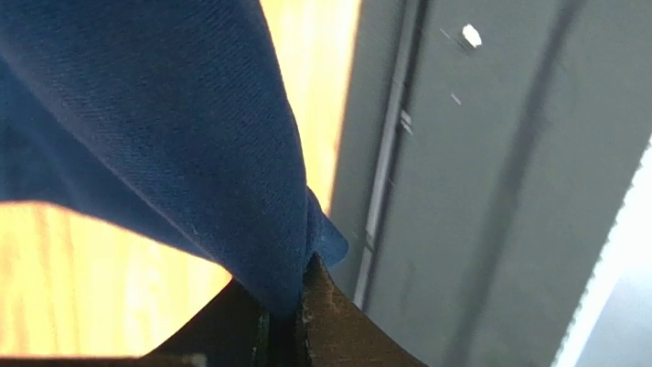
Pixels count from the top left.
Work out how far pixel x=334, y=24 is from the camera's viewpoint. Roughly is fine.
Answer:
I'd estimate 23 centimetres.
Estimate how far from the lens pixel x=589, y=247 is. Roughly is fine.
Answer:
Maybe 31 centimetres.
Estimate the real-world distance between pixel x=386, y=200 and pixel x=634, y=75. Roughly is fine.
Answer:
About 12 centimetres, straight-line.
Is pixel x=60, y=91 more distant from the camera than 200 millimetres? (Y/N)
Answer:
N.
